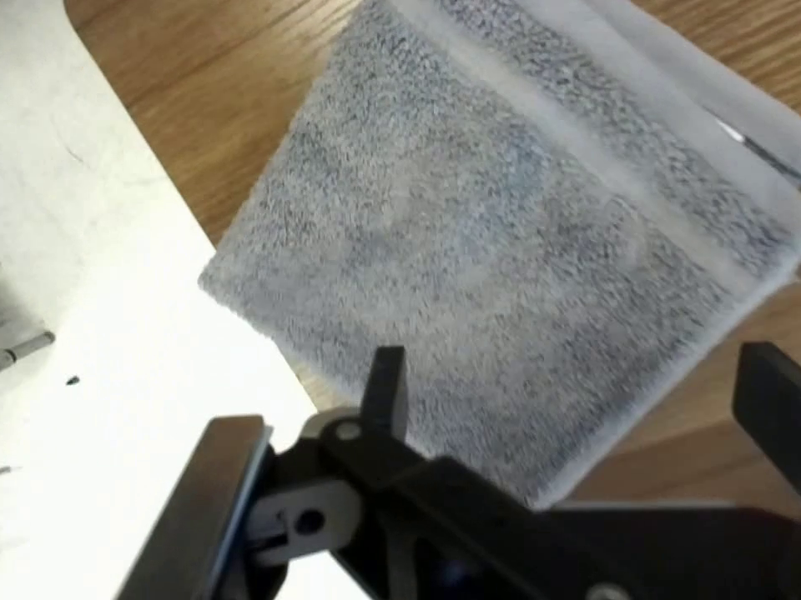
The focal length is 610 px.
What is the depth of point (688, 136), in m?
0.224
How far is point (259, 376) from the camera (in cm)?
122.6
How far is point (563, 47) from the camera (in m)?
0.224
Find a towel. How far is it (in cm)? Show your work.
Position in the image: (513, 215)
Edges: (314, 85), (708, 350)
Size in the image = √((708 − 314)² + (350 − 85)²) = 475 px
True size ≈ 19.2 cm
Depth = focal length × true size / size in the image = 610 × 19.2 / 475 = 24.7 cm
